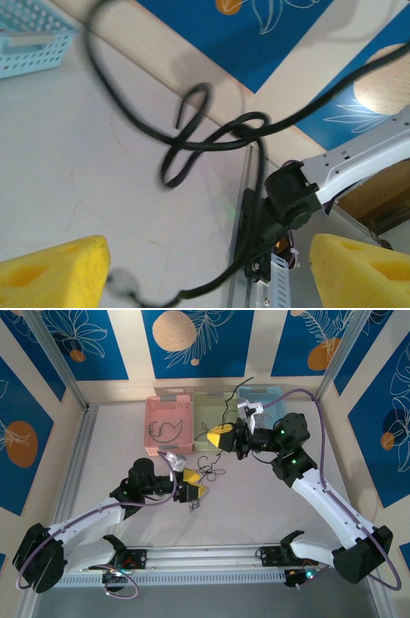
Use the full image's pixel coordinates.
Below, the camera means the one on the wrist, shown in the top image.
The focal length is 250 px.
- the blue basket @ <29, 39> lateral side: Left
- gripper line to the blue basket @ <29, 39>, vertical (wrist cam): 6.4 centimeters up
- TCP to the blue basket @ <29, 39> along tool axis: 31.6 centimeters
